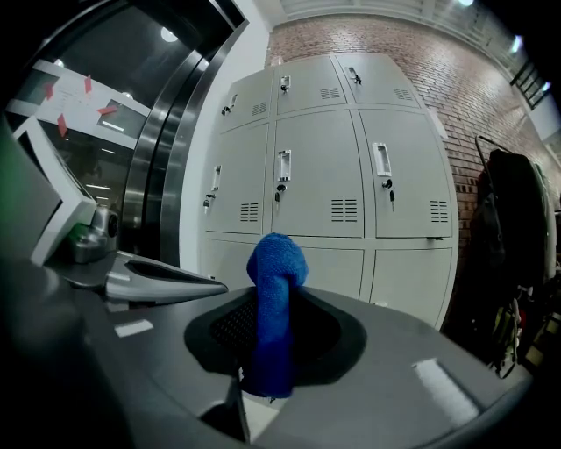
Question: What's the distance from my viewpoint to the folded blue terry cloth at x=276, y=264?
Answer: Around 8.8 centimetres.

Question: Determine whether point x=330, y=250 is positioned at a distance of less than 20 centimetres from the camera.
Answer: Nope

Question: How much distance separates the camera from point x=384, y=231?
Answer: It's roughly 29.2 centimetres from the lens.

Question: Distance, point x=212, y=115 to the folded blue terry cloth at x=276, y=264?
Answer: Roughly 81.2 centimetres in a straight line.

